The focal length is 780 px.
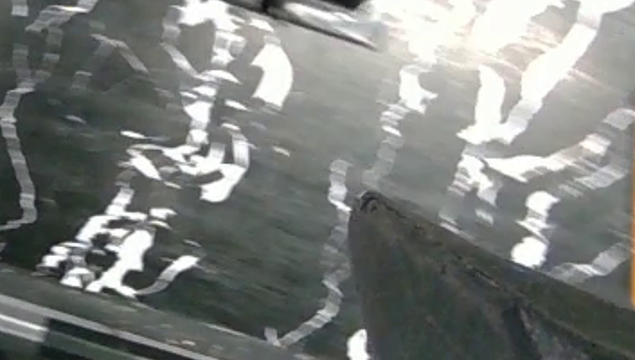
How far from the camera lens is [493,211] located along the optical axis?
358mm

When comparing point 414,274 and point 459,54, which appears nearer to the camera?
point 414,274

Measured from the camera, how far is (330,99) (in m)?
0.324

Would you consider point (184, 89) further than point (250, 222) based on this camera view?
No

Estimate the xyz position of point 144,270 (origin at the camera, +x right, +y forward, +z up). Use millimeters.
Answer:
(-81, 365, -43)

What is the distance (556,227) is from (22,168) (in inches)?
9.13

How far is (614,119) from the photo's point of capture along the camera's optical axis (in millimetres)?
338

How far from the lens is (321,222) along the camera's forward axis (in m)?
0.356

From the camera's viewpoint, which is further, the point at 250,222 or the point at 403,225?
the point at 250,222

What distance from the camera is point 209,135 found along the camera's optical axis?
0.328m

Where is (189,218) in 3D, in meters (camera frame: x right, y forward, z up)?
(-0.058, 0.351, -0.018)

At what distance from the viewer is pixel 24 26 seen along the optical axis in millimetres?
295

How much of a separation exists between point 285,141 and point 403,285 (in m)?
0.207

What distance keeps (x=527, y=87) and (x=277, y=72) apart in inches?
3.80

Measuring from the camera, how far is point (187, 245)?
358 mm

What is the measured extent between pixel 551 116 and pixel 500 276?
23.9cm

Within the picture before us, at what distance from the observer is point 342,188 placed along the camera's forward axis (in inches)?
13.66

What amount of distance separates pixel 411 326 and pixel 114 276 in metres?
0.264

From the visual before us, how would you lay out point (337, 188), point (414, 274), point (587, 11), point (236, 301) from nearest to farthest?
1. point (414, 274)
2. point (587, 11)
3. point (337, 188)
4. point (236, 301)

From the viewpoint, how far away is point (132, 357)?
1.294ft

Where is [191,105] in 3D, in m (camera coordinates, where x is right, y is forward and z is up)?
(-0.052, 0.321, 0.031)

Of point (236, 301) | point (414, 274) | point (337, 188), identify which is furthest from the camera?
point (236, 301)

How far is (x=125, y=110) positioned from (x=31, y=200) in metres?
0.066
